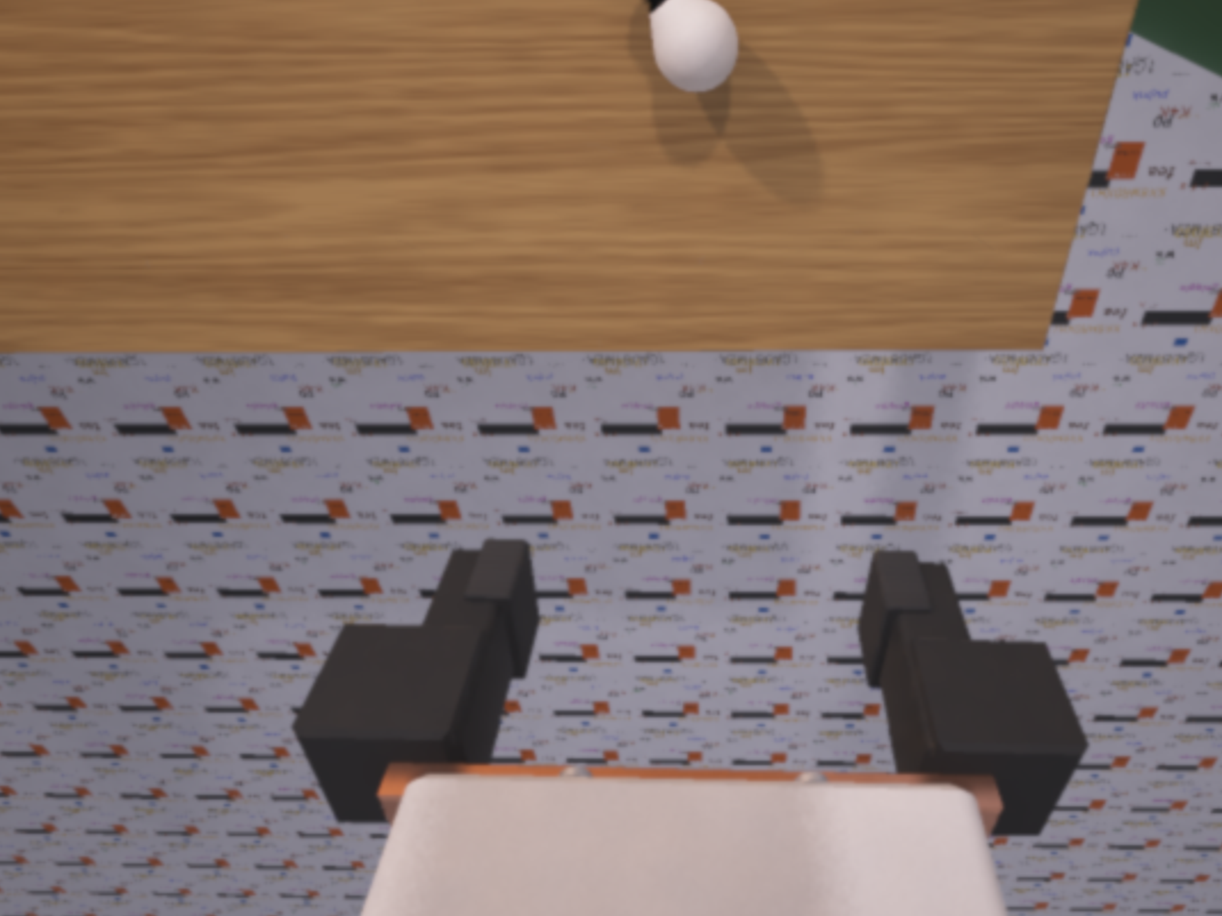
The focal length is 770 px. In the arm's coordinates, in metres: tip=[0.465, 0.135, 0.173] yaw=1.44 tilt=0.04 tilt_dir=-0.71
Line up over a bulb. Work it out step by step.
Bulb: at (686, 30)
Where the gripper would land: (725, 189)
Error right in the image ≈ -0.016 m
Error up in the image ≈ 0.067 m
Image right, in the arm's axes = (cos(yaw), sin(yaw)) = (cos(1.44), sin(1.44)) = (0.130, 0.991)
Image up, in the arm's axes = (-sin(yaw), cos(yaw)) = (-0.991, 0.130)
Move = error right · image right + error up · image up = -0.016 · (0.130, 0.991) + 0.067 · (-0.991, 0.130) = (-0.068, -0.007) m
New position = tip + move = (0.465, 0.135) + (-0.068, -0.007) = (0.397, 0.128) m
Distance to move = √((-0.068)² + (-0.007)²) = 0.068 m
Lined up already (within 0.02 m)? 0.068 ≥ 0.02, so no
